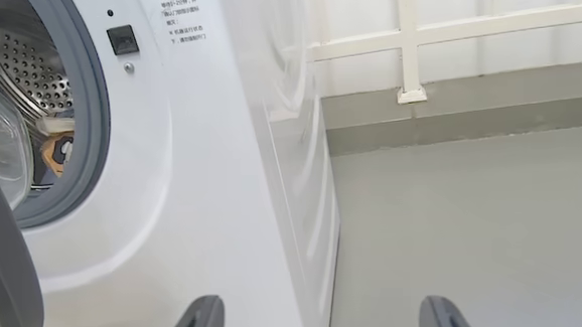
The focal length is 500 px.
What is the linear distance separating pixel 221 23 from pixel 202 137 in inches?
3.73

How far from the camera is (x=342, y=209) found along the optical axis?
985mm

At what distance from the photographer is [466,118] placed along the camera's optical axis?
1.121 m

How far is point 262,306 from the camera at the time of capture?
508 mm

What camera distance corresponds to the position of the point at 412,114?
3.744ft

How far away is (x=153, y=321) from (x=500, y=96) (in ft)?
3.112

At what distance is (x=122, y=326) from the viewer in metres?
0.552

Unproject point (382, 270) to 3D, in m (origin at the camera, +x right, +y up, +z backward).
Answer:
(0.149, -0.174, -0.787)

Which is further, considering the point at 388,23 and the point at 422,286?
the point at 388,23

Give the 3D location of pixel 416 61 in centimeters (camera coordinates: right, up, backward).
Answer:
(27.8, 22.2, -111.9)

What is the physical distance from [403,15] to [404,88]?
16.2 cm

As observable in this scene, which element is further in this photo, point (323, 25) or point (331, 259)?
point (323, 25)

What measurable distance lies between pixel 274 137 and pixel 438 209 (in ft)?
1.782

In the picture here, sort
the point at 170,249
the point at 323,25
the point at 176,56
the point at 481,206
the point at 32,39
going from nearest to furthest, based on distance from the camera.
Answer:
the point at 176,56
the point at 170,249
the point at 32,39
the point at 481,206
the point at 323,25

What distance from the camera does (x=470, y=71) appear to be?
4.023ft

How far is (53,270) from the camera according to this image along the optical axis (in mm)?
543

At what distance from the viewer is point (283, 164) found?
498 millimetres

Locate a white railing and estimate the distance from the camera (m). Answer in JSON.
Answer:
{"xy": [575, 12], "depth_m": 1.048}
